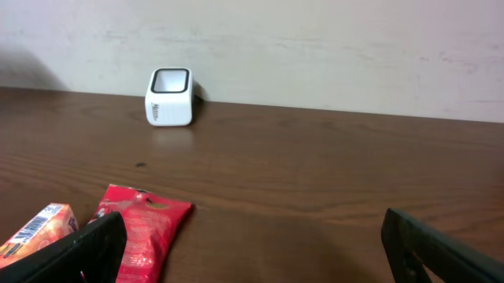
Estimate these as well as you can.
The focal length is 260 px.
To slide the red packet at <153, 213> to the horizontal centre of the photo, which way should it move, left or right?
right
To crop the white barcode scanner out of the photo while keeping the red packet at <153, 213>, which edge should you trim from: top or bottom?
top
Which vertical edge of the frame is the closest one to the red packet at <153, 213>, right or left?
left
